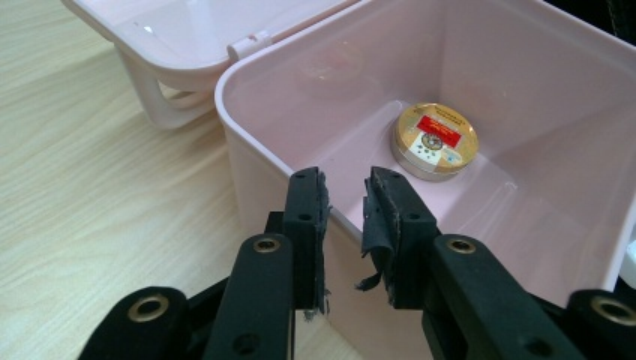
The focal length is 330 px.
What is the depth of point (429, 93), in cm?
29.9
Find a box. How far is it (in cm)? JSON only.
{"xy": [500, 59], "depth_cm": 24.1}
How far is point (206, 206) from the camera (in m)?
0.238
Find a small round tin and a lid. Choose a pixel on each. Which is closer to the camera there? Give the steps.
Small round tin: at (435, 143), depth ≈ 26.6 cm
Lid: at (179, 33), depth ≈ 20.2 cm
Depths: 20.2 < 26.6
Closer to the camera: lid
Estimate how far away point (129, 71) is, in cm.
19.5
